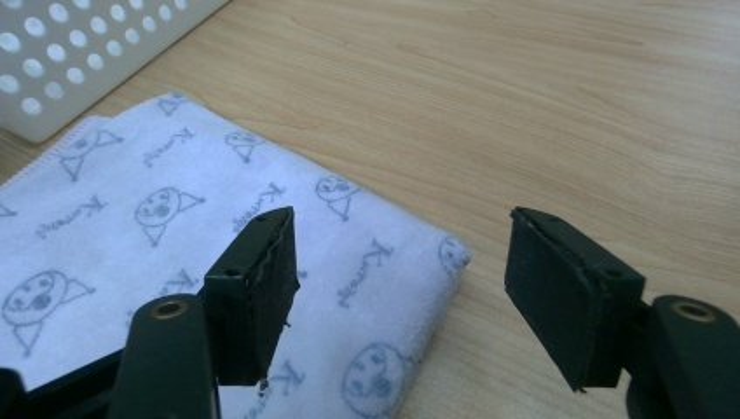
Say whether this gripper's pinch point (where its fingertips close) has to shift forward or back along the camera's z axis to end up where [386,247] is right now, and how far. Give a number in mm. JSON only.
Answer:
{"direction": "forward", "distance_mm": 23}

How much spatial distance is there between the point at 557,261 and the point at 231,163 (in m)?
0.142

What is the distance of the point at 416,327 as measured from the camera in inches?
4.68

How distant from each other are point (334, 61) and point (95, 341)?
19.9 cm

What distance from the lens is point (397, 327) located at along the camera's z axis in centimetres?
11.9

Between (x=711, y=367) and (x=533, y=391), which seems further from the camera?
(x=533, y=391)

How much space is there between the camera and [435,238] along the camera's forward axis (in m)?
0.137

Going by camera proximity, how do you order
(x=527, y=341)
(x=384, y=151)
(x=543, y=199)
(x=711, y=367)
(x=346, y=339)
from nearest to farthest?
(x=711, y=367) → (x=346, y=339) → (x=527, y=341) → (x=543, y=199) → (x=384, y=151)

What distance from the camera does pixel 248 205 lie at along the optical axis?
0.159m

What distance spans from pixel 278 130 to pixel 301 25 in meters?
0.108

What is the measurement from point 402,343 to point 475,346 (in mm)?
42

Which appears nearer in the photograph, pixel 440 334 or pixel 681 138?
pixel 440 334

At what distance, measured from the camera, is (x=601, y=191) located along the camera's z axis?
176 millimetres

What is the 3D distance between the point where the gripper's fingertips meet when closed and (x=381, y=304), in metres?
0.028

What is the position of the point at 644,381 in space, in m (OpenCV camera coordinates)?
(0.045, 0.028, 0.062)

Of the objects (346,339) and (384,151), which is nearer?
(346,339)

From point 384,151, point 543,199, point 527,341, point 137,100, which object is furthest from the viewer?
point 137,100

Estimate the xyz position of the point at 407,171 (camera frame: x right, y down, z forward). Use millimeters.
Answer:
(19, -19, 192)

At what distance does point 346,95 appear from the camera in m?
0.229

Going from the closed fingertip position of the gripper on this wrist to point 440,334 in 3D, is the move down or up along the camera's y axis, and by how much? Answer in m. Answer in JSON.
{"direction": "down", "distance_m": 0.042}

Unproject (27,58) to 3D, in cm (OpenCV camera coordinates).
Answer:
(-18.4, -8.1, 20.3)

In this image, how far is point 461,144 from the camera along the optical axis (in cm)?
20.0

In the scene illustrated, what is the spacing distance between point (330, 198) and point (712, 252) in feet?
0.522

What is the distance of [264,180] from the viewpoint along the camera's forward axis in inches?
6.49

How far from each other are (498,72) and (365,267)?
0.535 ft

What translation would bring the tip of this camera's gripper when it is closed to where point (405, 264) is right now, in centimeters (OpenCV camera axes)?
(0.4, 1.2, 1.8)

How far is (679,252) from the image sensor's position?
156 mm
